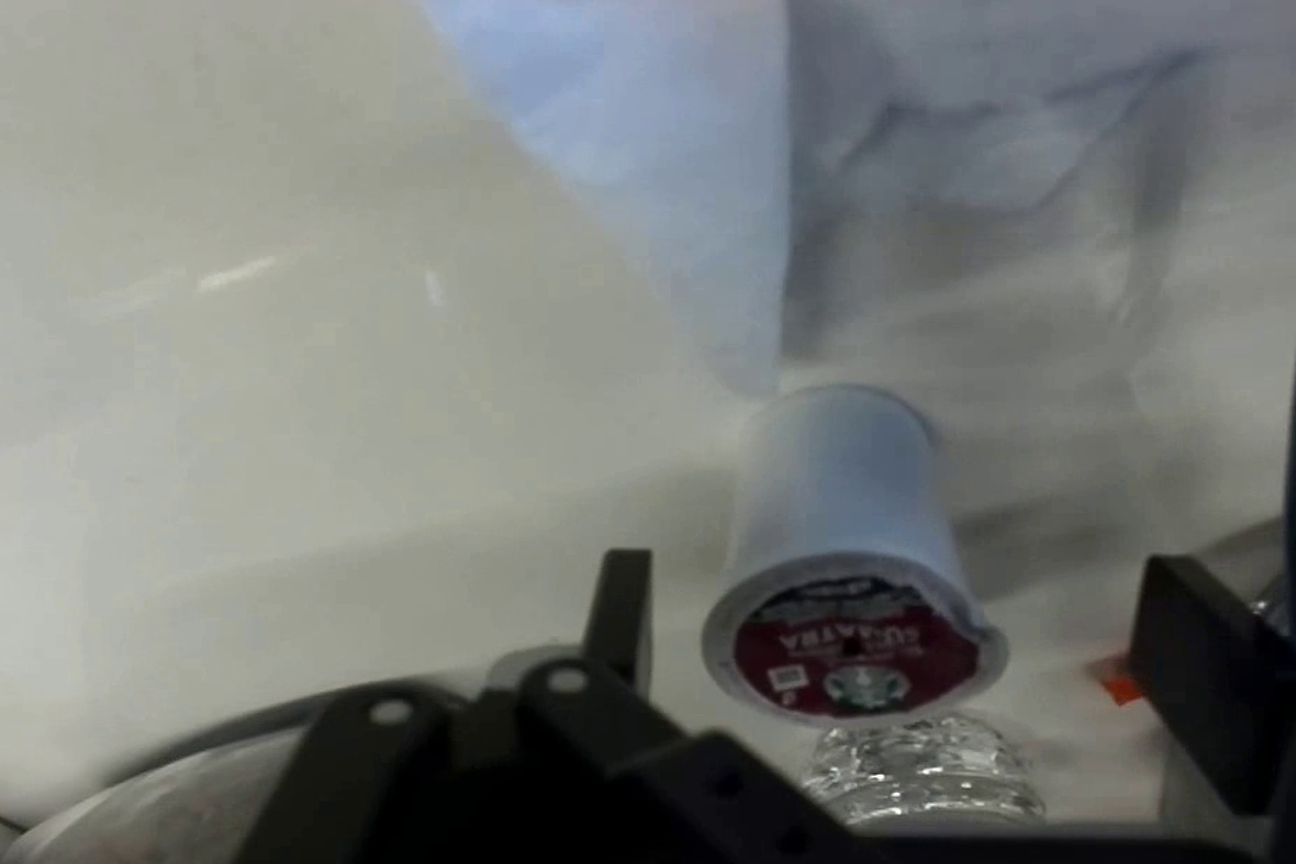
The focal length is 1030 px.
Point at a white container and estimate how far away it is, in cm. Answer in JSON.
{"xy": [840, 492], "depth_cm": 17.0}
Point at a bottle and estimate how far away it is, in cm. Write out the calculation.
Position in the image: (924, 762)
Endpoints: (804, 772), (1026, 764)
Size in pixels = sqrt((1026 - 804)^2 + (772 - 764)^2) = 222 px
Physical size ≈ 6.5 cm
Distance = focal length * physical size / size in pixels = 1030 * 6.5 / 222 = 30.2 cm
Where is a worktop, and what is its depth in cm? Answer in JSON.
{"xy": [260, 408], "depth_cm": 19.5}
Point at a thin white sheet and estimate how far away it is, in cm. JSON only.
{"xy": [652, 143], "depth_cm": 13.8}
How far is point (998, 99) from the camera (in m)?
0.148
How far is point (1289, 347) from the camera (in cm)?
18.4
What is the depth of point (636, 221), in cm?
14.5
